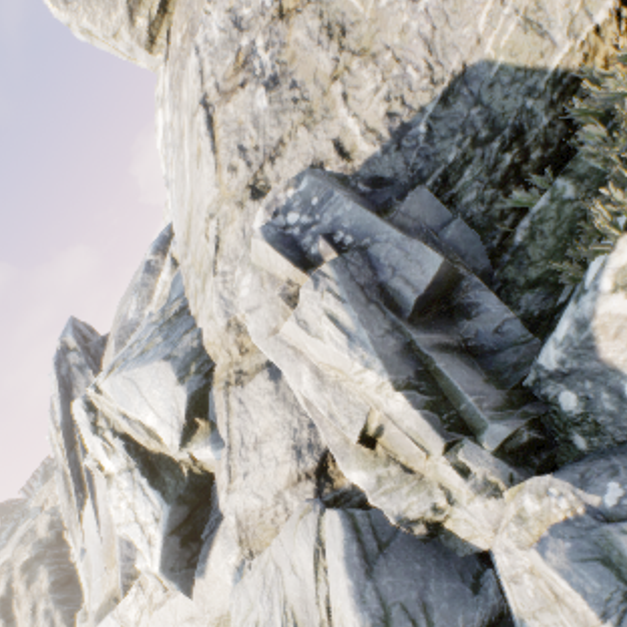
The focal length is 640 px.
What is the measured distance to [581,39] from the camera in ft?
20.4

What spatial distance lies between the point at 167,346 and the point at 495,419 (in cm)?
759

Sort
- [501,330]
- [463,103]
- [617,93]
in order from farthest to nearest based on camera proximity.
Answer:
[463,103], [501,330], [617,93]

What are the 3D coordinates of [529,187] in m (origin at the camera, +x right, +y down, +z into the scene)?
(2.07, -1.14, 6.77)

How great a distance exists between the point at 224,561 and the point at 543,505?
686 centimetres

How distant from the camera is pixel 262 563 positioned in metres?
8.95

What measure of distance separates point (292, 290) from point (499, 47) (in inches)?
119

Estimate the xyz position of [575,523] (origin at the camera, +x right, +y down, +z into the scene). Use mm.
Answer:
(1983, 1624, 4852)

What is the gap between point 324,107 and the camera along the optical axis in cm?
902

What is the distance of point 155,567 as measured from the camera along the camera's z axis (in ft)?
36.2

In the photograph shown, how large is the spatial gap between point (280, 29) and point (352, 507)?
6840 mm

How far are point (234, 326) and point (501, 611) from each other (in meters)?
5.92

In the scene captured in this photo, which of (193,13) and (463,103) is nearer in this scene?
(463,103)

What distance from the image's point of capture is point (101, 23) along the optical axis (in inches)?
605

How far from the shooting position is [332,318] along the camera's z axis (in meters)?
6.27

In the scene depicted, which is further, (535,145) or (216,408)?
(216,408)

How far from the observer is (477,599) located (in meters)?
6.05

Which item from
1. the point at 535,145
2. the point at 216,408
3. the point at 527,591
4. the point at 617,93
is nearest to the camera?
the point at 527,591

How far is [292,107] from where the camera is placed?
9615 mm

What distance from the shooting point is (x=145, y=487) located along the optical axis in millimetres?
11564

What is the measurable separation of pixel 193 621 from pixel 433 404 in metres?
7.85

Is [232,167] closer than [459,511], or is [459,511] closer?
[459,511]

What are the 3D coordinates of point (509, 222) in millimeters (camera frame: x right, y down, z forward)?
(1914, -830, 6830)
